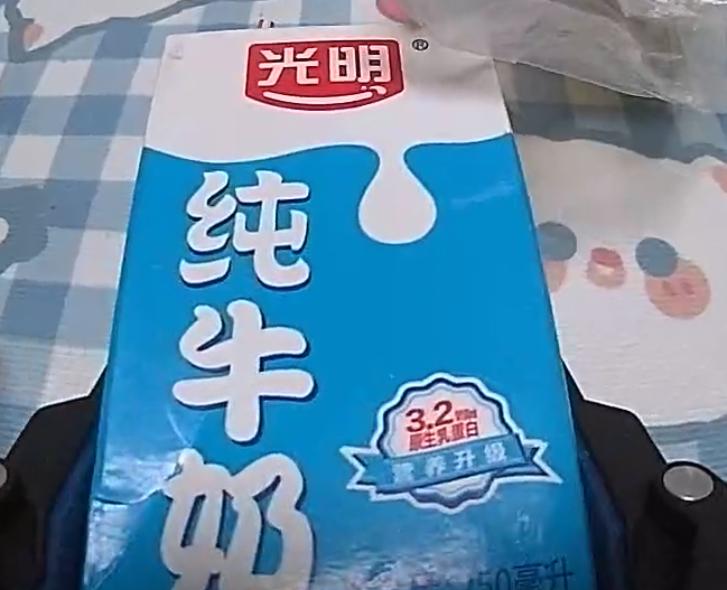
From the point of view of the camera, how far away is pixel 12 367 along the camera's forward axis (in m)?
0.14

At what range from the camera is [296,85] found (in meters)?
0.12

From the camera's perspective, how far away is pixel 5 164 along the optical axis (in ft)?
0.54

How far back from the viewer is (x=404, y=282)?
0.10 m

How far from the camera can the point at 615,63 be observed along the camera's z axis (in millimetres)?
125

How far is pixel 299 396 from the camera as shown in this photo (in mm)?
92

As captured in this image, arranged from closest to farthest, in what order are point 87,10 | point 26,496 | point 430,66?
1. point 26,496
2. point 430,66
3. point 87,10

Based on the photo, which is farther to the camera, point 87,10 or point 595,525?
point 87,10

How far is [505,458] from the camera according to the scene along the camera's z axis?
0.09 meters

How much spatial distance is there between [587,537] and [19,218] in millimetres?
143

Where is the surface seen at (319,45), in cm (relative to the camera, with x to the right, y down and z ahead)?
(-0.8, -4.7, 12.5)

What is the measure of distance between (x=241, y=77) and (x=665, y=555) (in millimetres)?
104

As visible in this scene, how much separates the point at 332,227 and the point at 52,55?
133mm

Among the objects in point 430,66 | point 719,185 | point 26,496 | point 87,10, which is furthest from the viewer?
point 87,10

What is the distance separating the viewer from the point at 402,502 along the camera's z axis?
0.08 m

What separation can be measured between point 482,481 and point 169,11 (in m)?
0.17

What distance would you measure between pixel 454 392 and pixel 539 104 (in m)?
0.11

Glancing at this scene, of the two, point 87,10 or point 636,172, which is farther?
point 87,10

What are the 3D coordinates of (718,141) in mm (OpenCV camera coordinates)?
(97, -38, 168)

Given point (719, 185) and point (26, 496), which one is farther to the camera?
point (719, 185)

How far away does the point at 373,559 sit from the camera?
8.0cm

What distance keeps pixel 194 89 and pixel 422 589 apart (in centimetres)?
9.2

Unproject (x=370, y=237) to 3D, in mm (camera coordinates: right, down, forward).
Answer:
(1, -9, 104)
